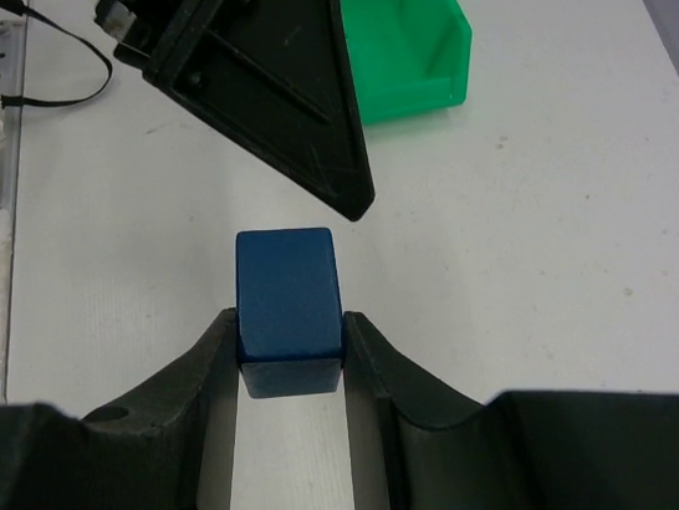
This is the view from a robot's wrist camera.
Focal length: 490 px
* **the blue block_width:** 28 mm
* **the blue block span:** 51 mm
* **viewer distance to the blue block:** 132 mm
